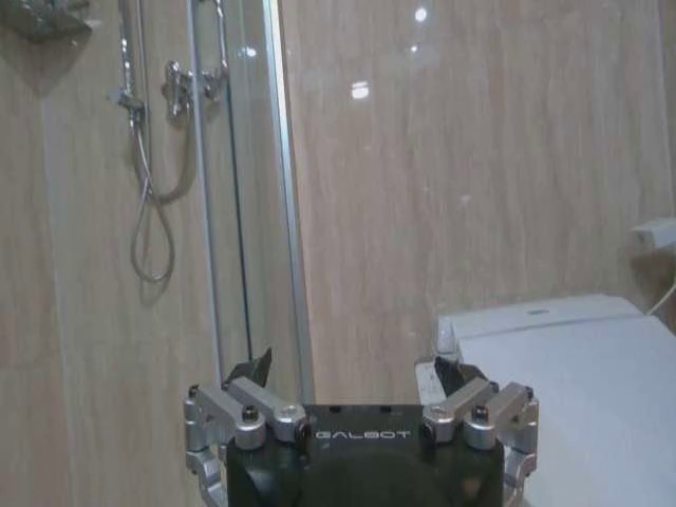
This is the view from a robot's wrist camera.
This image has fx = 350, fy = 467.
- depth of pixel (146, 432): 111.0 cm
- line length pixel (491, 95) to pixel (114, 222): 123.6 cm
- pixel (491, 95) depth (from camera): 99.6 cm
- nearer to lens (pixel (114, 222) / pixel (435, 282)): pixel (435, 282)
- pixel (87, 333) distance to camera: 115.1 cm
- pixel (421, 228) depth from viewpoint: 100.6 cm
